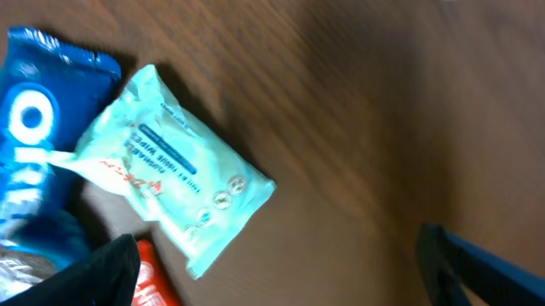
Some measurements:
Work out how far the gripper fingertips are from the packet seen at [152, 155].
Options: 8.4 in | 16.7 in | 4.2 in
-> 4.2 in
